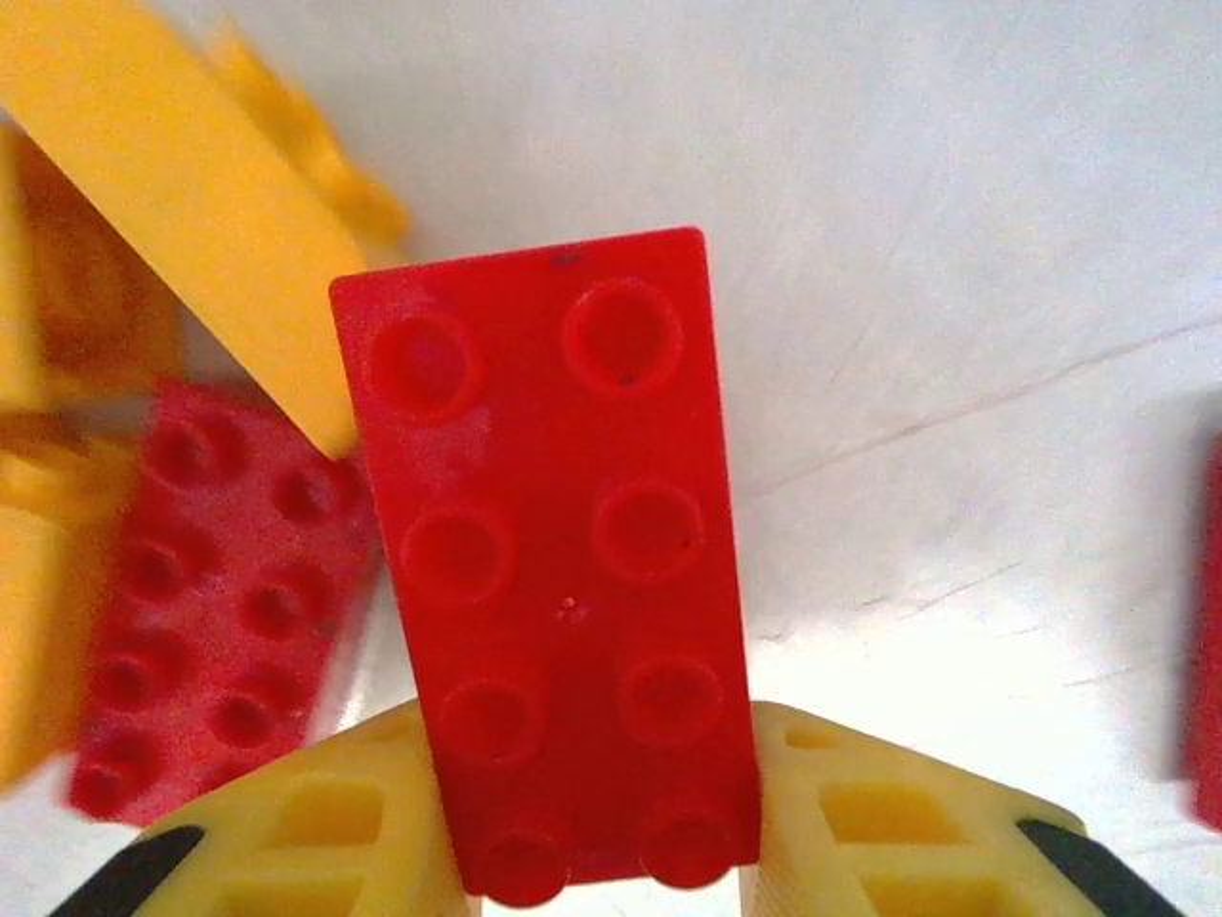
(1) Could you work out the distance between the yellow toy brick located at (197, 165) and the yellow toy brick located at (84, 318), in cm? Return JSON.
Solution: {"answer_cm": 2.8}
